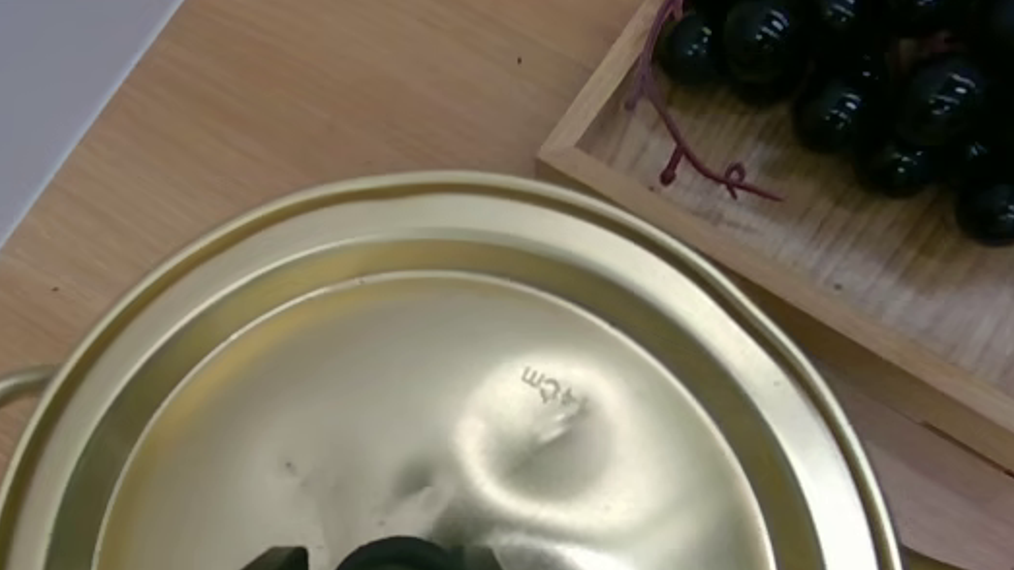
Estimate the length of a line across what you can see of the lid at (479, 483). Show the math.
Actual span: about 15.7 cm
Edges: (40, 409), (896, 554)
Span in the image = sqrt((896 - 40)^2 + (554 - 409)^2) = 868 px
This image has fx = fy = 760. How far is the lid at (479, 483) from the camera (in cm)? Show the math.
Depth = focal length * actual span / span in the image = 760 * 15.7 / 868 = 13.7 cm
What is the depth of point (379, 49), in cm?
25.2
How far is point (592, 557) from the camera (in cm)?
13.7
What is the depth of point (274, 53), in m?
0.257
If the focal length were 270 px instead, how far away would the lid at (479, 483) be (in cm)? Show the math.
Depth = focal length * actual span / span in the image = 270 * 15.7 / 868 = 4.9 cm
